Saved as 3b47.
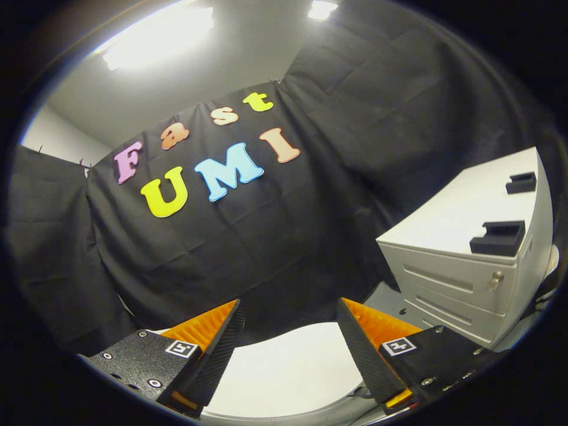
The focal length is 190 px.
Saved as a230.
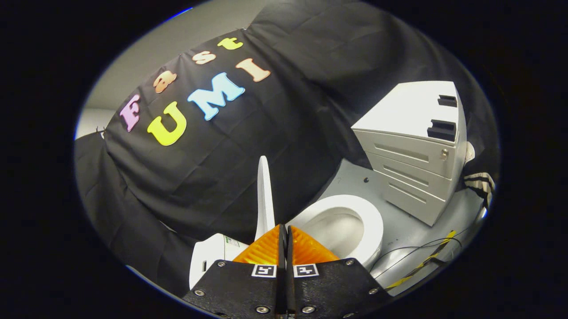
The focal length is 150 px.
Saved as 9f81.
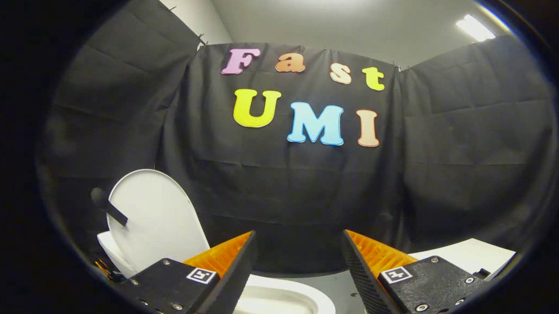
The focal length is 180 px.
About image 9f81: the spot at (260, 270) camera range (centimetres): 91
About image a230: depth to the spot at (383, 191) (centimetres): 58
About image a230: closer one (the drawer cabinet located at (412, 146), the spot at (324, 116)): drawer cabinet located at (412, 146)
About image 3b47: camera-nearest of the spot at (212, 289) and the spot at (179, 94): spot at (212, 289)
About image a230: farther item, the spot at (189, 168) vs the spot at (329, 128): spot at (329, 128)
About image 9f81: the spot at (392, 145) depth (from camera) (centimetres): 99
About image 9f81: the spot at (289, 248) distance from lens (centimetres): 94
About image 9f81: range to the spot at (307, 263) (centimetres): 93
